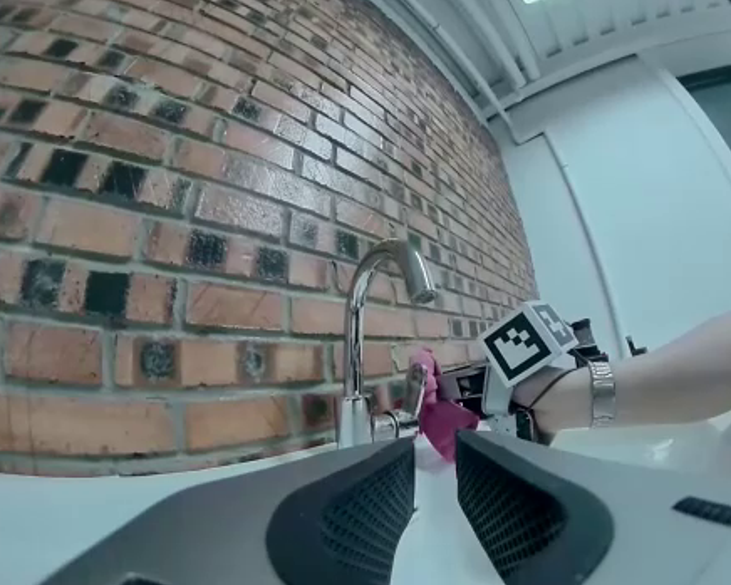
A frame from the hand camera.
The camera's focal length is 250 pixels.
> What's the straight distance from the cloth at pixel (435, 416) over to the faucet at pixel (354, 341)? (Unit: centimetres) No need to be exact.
~14 cm
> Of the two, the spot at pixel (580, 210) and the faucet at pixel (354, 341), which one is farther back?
The spot at pixel (580, 210)
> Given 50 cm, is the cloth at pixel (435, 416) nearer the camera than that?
Yes
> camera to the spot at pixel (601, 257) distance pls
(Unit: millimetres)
~995 mm
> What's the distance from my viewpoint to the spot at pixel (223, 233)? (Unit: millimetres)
~300 mm
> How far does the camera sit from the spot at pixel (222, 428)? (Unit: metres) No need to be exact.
~0.24 m
